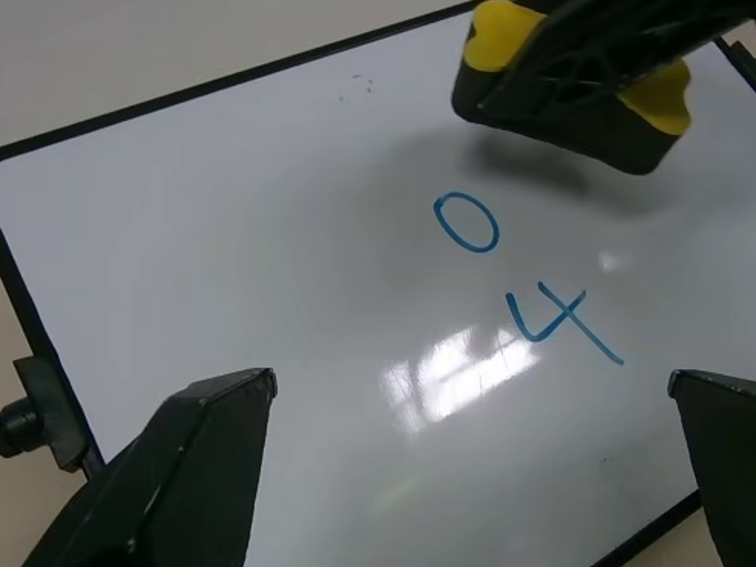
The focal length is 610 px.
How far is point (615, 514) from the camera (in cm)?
17.8
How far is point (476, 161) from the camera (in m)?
0.22
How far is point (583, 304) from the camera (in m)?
0.20
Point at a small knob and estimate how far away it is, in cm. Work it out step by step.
Position in the image: (13, 422)
Edges: (3, 408), (24, 451)
Size in pixels = sqrt((24 - 3)^2 + (451 - 408)^2) = 48 px
Real size: about 1.3 cm
Depth = focal length * real size / size in pixels = 610 * 1.3 / 48 = 16.5 cm
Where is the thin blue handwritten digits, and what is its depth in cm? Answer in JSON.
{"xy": [568, 310], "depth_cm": 20.1}
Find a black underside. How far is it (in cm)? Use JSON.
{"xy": [629, 146], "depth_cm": 17.4}
